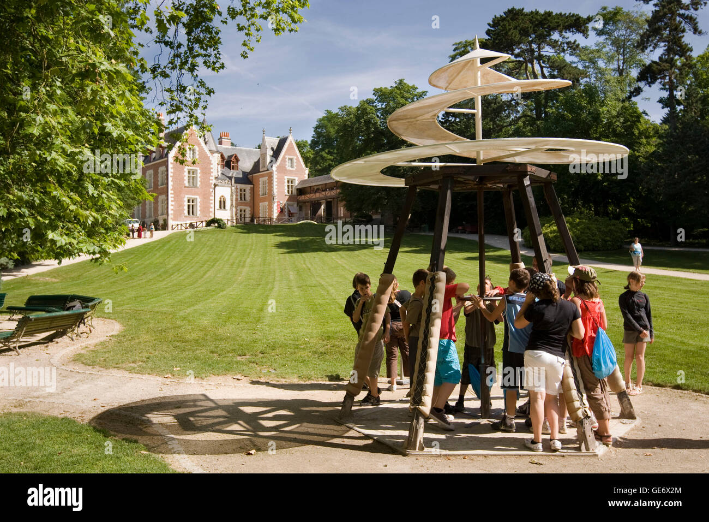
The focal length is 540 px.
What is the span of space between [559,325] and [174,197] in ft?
187

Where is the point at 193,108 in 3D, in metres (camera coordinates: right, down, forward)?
(-3.54, -3.33, 11.83)

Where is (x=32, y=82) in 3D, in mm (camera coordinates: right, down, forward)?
(-5060, -2803, 8484)

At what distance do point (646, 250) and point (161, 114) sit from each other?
3152cm

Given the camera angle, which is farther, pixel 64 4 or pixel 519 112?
pixel 519 112

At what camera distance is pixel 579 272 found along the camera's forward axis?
645 centimetres

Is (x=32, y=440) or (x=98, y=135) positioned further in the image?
(x=98, y=135)

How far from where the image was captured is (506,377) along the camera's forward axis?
6.68 metres

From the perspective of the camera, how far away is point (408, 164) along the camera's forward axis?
6660 mm

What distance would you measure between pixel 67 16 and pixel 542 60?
44.1m

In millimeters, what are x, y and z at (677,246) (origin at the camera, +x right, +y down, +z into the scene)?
(21748, -973, 36281)

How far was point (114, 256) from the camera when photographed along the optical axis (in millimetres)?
34750

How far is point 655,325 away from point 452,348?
30.9 feet

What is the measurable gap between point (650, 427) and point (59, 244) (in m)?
8.63

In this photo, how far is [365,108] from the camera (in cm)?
4484

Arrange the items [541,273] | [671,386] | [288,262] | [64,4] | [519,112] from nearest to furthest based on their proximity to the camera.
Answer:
[541,273]
[64,4]
[671,386]
[288,262]
[519,112]

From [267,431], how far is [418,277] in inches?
110

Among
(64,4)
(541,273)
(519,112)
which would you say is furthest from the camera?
(519,112)

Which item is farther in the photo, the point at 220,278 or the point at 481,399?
the point at 220,278

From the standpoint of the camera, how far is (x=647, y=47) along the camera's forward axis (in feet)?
136

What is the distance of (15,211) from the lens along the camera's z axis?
8.16 m

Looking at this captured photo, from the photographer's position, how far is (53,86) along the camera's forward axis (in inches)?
302

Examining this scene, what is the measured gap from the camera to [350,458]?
582 cm
